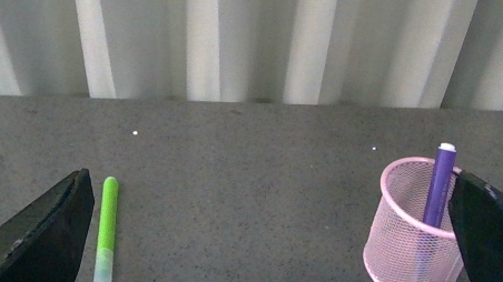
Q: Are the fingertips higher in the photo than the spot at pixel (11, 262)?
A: Yes.
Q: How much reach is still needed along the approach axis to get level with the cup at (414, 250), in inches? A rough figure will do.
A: ~7 inches.
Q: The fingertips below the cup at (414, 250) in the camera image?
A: No.
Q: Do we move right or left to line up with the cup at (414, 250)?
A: Right.
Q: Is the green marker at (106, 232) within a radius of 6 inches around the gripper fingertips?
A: No.
